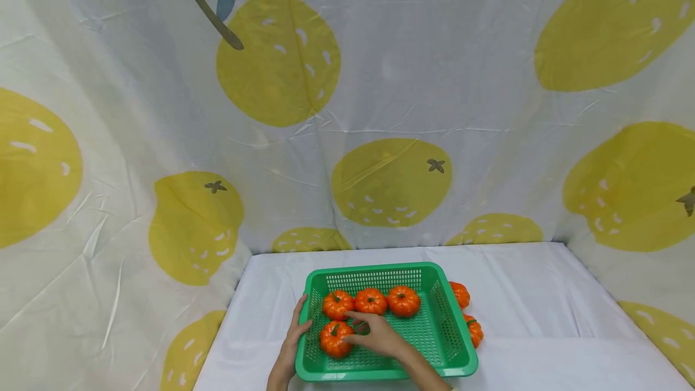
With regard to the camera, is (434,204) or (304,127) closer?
(304,127)

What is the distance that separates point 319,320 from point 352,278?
6.12 inches

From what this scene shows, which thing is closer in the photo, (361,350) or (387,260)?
(361,350)

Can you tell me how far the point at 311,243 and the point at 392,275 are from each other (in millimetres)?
280

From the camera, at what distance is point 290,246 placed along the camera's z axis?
2.821 ft

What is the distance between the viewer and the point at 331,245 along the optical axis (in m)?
0.840

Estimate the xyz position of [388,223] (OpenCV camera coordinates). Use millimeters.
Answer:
(142, 96, 761)

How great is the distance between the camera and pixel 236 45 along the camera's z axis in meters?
0.469

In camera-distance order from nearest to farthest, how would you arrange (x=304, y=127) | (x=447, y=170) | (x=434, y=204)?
(x=304, y=127)
(x=447, y=170)
(x=434, y=204)

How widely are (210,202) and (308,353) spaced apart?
47.6 centimetres

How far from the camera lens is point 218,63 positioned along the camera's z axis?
49.1 cm

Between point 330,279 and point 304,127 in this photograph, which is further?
point 330,279

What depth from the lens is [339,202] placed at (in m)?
0.713

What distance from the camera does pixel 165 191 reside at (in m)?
0.553

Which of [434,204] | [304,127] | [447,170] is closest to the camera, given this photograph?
[304,127]

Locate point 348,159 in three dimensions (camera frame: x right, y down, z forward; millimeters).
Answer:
(18, -96, 627)

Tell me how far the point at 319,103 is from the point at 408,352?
1.836 feet

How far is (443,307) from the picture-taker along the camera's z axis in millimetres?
583

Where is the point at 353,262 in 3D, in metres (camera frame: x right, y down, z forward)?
(0.036, 0.233, 0.794)

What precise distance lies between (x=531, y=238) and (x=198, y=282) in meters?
0.938

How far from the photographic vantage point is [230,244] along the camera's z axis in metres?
0.766

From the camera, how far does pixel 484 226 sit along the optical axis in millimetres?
748

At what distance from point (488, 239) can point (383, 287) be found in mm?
376
